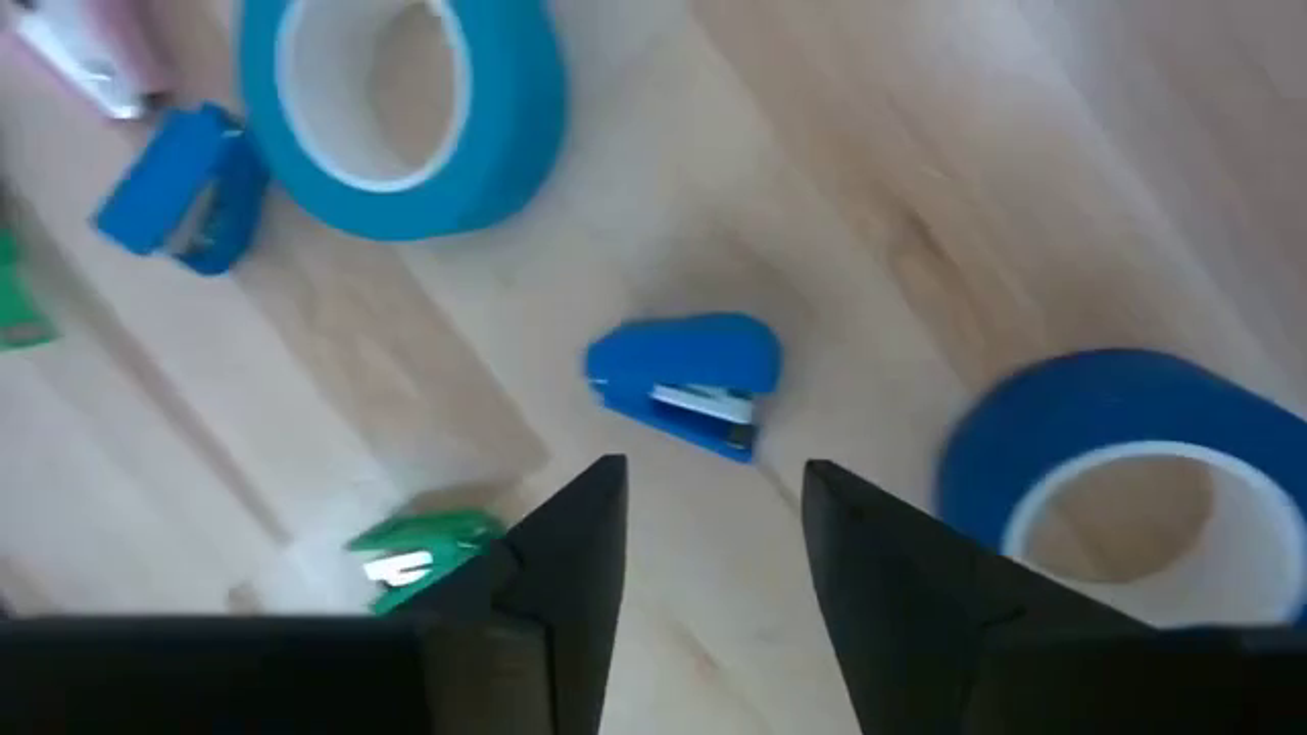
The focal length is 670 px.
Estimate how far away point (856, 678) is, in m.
0.08
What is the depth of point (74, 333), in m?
0.20
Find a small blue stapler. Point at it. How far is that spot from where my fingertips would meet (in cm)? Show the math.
Where the fingertips would meet: pixel (719, 485), depth ≈ 10.9 cm
Small blue stapler: pixel (687, 382), depth ≈ 13.6 cm
Ahead = object depth - fingertip depth = 13.6 - 10.9 = 2.7 cm
Right of the fingertips ≈ -0.4 cm
Down from the fingertips ≈ -1.6 cm
Straight-line distance = √(ahead² + right² + down²) = √(2.7² + (-0.4)² + (-1.6)²) = 3.2 cm
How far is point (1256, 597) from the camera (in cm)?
10.9
